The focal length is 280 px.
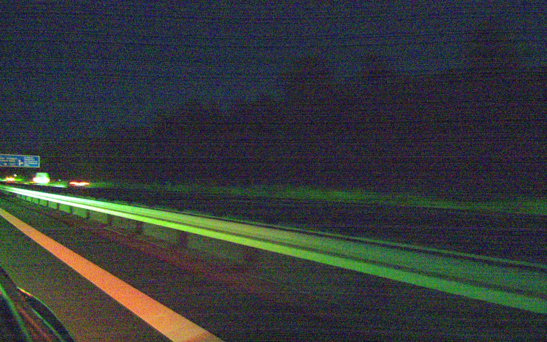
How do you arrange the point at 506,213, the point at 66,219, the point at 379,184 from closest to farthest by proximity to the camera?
the point at 66,219, the point at 506,213, the point at 379,184

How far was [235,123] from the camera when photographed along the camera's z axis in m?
39.9

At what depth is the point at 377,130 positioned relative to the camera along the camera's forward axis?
83.1 feet

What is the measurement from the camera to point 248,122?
47006 mm

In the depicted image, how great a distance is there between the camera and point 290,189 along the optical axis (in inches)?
1228

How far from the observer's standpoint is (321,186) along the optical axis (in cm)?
2951

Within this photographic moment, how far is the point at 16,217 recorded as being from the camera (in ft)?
34.8

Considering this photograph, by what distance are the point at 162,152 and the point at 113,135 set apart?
25.7 m

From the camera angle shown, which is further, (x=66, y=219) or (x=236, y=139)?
(x=236, y=139)

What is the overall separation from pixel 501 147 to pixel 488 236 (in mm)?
21573

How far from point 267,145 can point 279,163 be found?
3821 mm

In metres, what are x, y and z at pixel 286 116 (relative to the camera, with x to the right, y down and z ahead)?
(1.97, -6.09, 33.01)

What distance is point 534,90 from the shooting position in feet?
65.9

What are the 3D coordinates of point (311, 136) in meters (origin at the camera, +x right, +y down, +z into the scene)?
(4.79, -3.72, 32.23)

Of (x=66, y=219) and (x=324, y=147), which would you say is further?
(x=324, y=147)

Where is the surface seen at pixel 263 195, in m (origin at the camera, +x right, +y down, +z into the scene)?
(-0.59, 2.54, 29.44)

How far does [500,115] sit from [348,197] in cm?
1268

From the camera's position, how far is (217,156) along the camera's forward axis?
43808mm

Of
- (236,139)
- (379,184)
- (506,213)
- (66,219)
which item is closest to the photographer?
(66,219)

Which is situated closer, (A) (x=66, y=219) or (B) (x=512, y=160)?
(A) (x=66, y=219)

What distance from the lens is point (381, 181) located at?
82.3 ft

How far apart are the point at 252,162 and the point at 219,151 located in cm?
634

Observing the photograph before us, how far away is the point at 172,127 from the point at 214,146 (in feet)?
60.8
